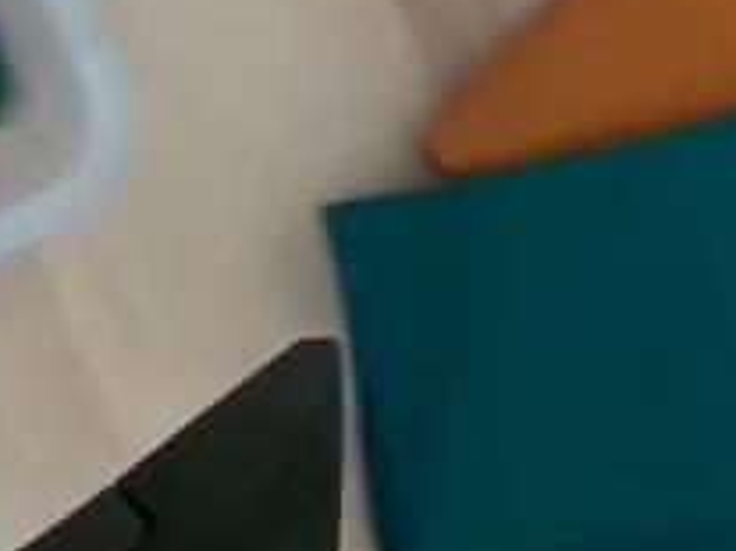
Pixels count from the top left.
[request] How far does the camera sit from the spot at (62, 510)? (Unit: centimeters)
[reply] 31.1cm
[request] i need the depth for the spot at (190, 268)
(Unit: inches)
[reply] 12.2in
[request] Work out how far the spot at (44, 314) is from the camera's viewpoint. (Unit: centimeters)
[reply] 30.7cm
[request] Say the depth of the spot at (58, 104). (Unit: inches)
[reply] 11.9in
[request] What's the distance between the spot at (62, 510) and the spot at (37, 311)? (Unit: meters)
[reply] 0.052m
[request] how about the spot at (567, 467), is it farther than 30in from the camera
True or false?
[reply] false
